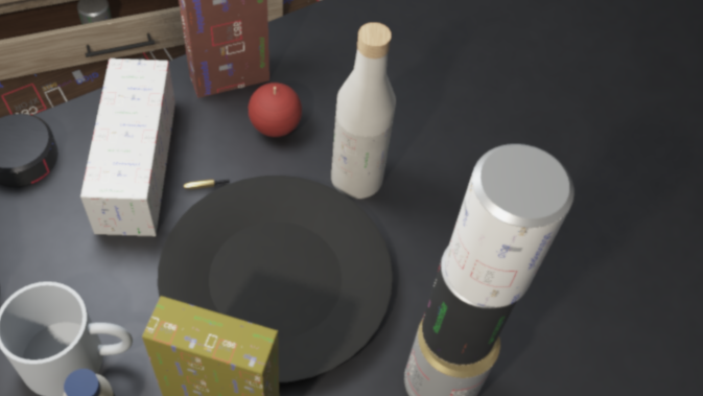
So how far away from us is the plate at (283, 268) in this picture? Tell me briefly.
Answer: Maybe 89.9cm.
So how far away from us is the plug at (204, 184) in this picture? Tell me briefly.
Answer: Maybe 94.8cm.
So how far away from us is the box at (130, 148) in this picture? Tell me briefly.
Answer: Maybe 88.7cm.
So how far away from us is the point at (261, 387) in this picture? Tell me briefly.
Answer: Maybe 66.9cm.
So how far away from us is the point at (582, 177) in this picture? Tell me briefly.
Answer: Maybe 99.8cm.
